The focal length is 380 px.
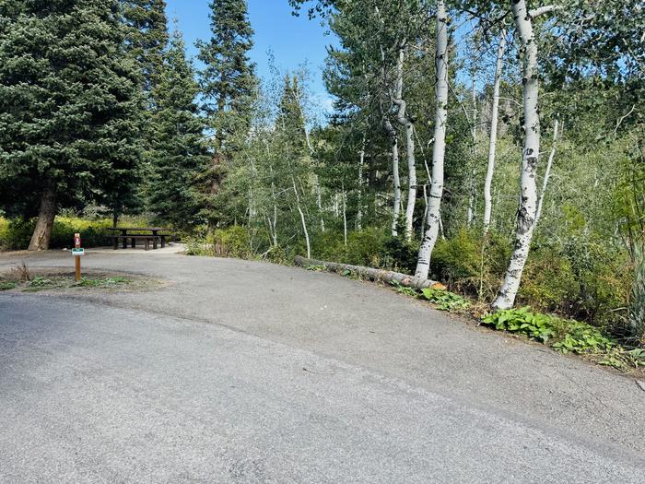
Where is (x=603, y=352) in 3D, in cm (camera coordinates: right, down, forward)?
(295, 116, 397)

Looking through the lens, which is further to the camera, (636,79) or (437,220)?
(437,220)

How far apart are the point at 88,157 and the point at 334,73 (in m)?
9.34

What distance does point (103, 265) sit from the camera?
30.6 ft

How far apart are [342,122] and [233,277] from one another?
1006 cm

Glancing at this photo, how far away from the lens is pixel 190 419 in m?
2.43

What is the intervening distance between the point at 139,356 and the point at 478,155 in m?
14.4

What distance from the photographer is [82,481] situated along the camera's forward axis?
185 cm

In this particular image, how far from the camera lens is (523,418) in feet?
8.60

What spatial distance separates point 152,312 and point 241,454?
11.3 feet

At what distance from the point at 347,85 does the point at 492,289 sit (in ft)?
27.7

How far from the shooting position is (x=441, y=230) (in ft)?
42.1

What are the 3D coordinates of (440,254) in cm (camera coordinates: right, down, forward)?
(255, 28, 815)

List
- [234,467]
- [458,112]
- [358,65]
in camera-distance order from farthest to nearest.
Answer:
1. [458,112]
2. [358,65]
3. [234,467]

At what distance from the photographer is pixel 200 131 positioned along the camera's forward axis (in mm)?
20719

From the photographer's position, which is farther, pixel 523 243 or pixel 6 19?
pixel 6 19

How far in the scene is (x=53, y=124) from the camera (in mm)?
11773

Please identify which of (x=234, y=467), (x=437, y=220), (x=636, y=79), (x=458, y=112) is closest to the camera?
(x=234, y=467)

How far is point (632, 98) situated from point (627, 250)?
6.22 feet

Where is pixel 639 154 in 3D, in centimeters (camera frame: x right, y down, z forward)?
(407, -113, 487)

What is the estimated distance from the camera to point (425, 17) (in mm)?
7496

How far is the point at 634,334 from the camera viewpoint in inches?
162

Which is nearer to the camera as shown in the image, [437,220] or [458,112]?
[437,220]
